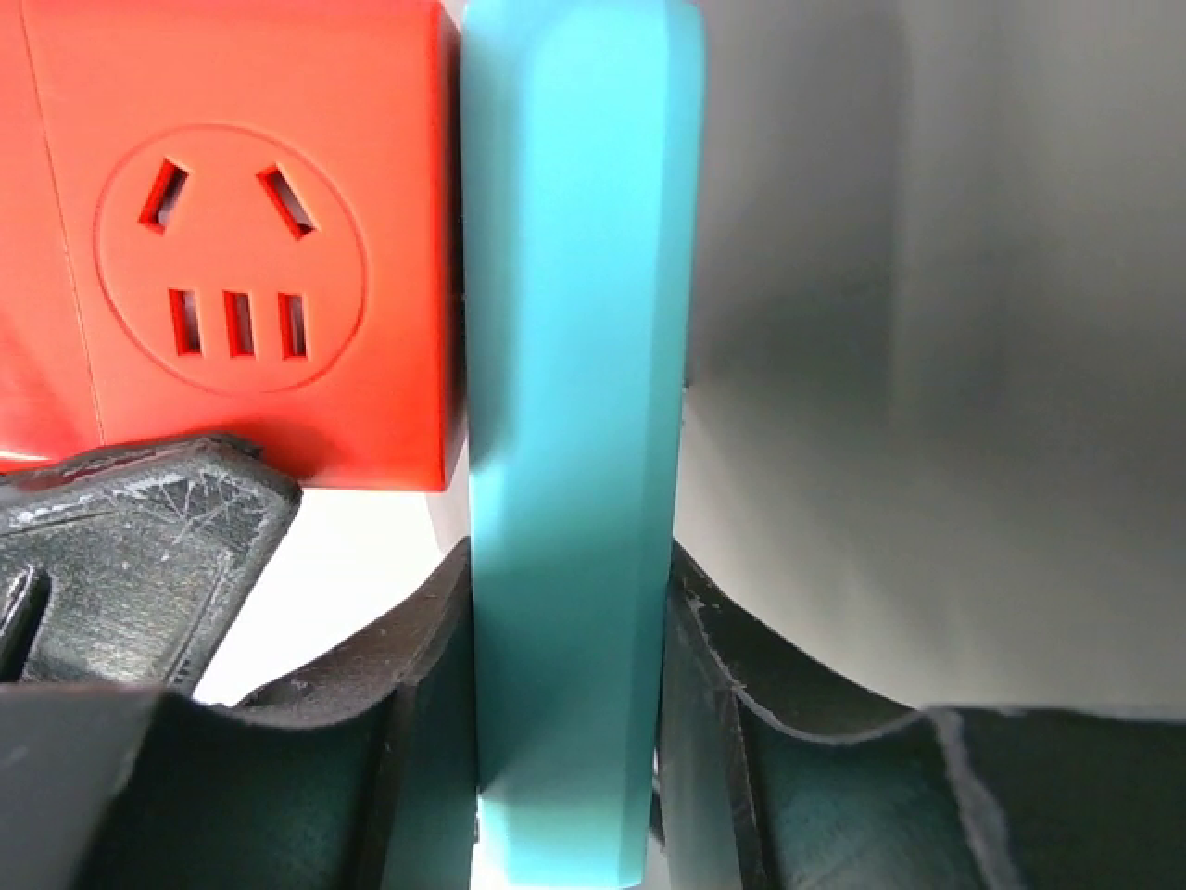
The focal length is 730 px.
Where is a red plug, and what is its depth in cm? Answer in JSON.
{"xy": [228, 171], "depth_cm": 7.7}
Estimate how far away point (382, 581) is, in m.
0.89
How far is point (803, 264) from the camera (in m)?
0.15
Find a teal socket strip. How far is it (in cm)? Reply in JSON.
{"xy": [582, 91], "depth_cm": 8.2}
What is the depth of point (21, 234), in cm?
7.8
